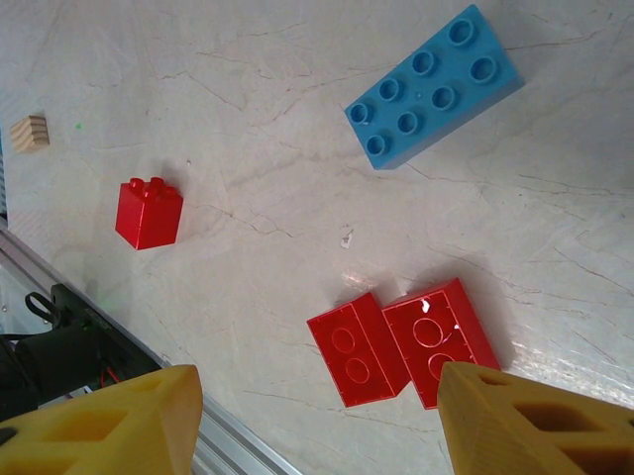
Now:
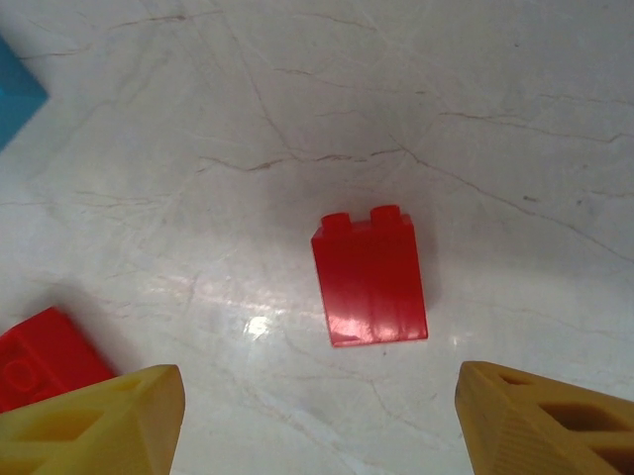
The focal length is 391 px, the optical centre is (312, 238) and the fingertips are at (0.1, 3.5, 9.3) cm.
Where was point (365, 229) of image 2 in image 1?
out of view
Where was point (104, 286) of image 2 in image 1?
[515, 269]
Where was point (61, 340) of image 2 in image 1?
[467, 311]
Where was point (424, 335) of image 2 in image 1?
out of view
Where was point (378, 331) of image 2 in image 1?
out of view
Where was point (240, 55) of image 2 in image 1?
out of view
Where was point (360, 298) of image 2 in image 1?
out of view
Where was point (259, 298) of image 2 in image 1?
out of view
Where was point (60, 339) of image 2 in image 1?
[466, 310]
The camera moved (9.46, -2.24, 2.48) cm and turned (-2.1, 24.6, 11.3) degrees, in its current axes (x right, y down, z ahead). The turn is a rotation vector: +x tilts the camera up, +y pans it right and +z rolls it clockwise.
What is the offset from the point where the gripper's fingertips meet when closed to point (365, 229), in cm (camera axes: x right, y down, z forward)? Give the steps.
In image 1: out of view, so can't triangulate
Estimated depth ≈ 11.9 cm
Right of the camera = (x − centre x) × depth ÷ focal length = (365 − 312) × 11.9 ÷ 391 = 1.6 cm
Down from the camera = (y − centre y) × depth ÷ focal length = (229 − 238) × 11.9 ÷ 391 = -0.3 cm
From the fingertips = (right, down, depth) − fingertips = (1.6, -0.3, 11.9) − (0.1, 3.5, 9.3) = (1.5, -3.8, 2.6) cm
Between the fingers? no
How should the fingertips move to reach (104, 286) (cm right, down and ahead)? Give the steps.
In image 1: (515, 269)
Lens distortion: small
With the camera's turn undone = (515, 269) rotated by (2.1, -24.6, -11.3) degrees = (333, 232)
Shift in x = 333 − 104 = 229 px
Pixels from centre = 333 − 312 = 21 px
Depth = (focal length × move right − pixels from centre × move ahead) ÷ shift = (391 × 9.46 − 21 × 2.48) ÷ 229 = (3698.86 − 52.08) ÷ 229 = 3646.78 ÷ 229 = 15.9 cm
Right of the camera = (x − centre x) × depth ÷ focal length = (104 − 312) × 15.9 ÷ 391 = -8.5 cm
Down from the camera = (y − centre y) × depth ÷ focal length = (286 − 238) × 15.9 ÷ 391 = 2.0 cm
From the fingertips = (right, down, depth) − fingertips = (-8.5, 2.0, 15.9) − (0.1, 3.5, 9.3) = (-8.6, -1.5, 6.6) cm
Between the fingers? no
